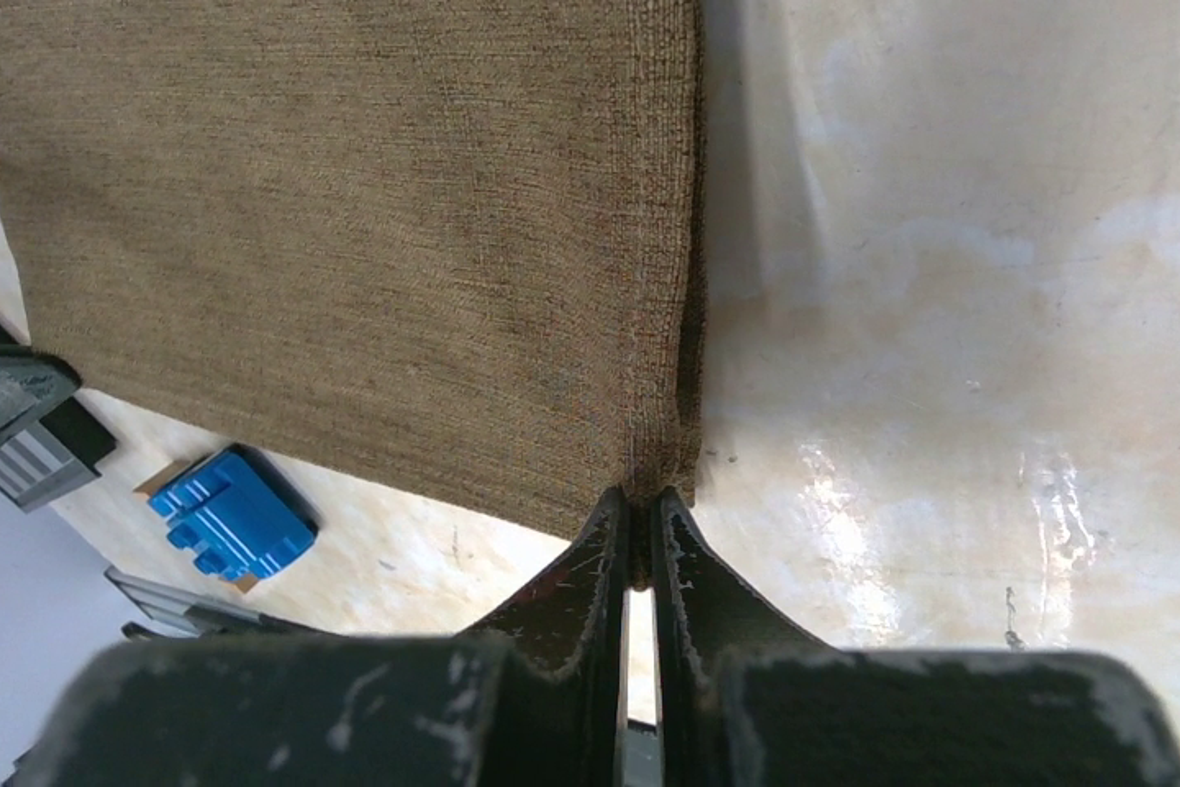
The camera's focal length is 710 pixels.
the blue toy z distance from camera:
0.297 meters
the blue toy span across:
0.058 meters
